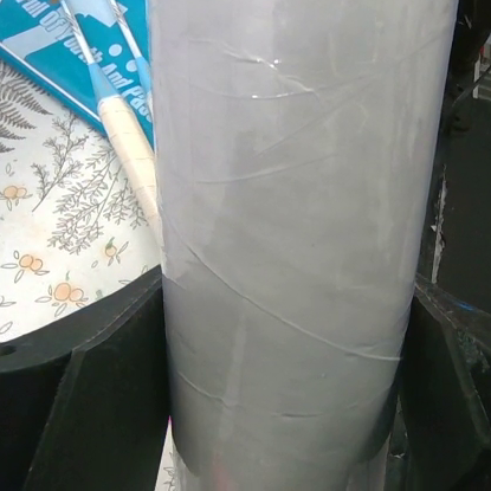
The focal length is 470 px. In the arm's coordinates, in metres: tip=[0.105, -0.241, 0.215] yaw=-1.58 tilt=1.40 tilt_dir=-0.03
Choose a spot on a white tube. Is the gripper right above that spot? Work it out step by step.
White tube: pixel (302, 38)
Going straight down, the gripper lands at: (286, 267)
Error right in the picture ≈ -0.012 m, ignoring height (the point only appears right of the landing spot because of the viewpoint)
Error up in the picture ≈ 0.000 m
Picture right, in the arm's axes = (cos(yaw), sin(yaw)) = (cos(-1.58), sin(-1.58)) = (-0.009, -1.000)
Picture up, in the arm's axes = (-sin(yaw), cos(yaw)) = (1.000, -0.009)
Move = error right * picture right + error up * picture up = -0.012 * (-0.009, -1.000) + 0.000 * (1.000, -0.009) = (0.000, 0.012) m
Goal = tip + move = (0.105, -0.241) + (0.000, 0.012) = (0.105, -0.229) m
Length of the move = sqrt(0.000^2 + 0.012^2) = 0.012 m
Lined up (within 0.02 m)? 0.012 < 0.02, so yes
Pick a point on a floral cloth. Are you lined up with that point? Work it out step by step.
Floral cloth: pixel (36, 230)
Going straight down, the gripper lands at: (286, 267)
Error right in the picture ≈ -0.161 m
Error up in the picture ≈ 0.099 m
Picture right, in the arm's axes = (cos(yaw), sin(yaw)) = (cos(-1.58), sin(-1.58)) = (-0.009, -1.000)
Picture up, in the arm's axes = (-sin(yaw), cos(yaw)) = (1.000, -0.009)
Move = error right * picture right + error up * picture up = -0.161 * (-0.009, -1.000) + 0.099 * (1.000, -0.009) = (0.100, 0.160) m
Goal = tip + move = (0.105, -0.241) + (0.100, 0.160) = (0.205, -0.081) m
Length of the move = sqrt(0.100^2 + 0.160^2) = 0.189 m
Lined up (within 0.02 m)? 0.189 >= 0.02, so no
